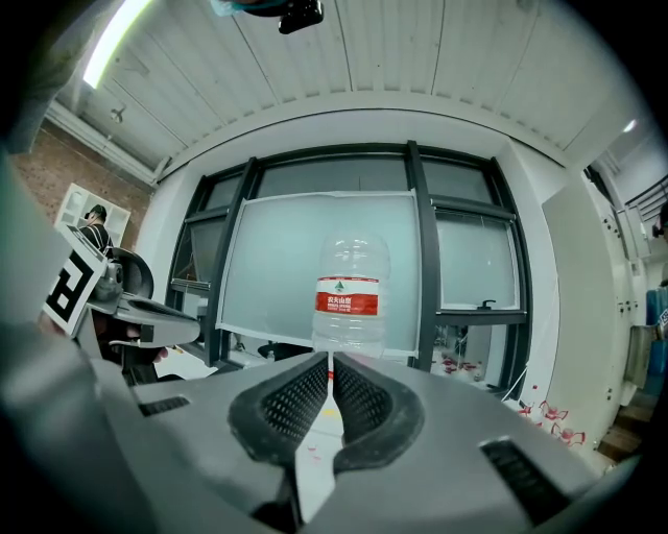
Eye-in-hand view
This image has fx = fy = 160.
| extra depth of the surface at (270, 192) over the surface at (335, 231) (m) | 0.295 |
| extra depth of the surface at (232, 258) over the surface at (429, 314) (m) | 0.414 |
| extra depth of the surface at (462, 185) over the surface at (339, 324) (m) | 0.672 |
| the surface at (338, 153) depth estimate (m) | 1.314 |
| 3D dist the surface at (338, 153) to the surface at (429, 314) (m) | 1.574 |
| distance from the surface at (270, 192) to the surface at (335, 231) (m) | 0.873 |
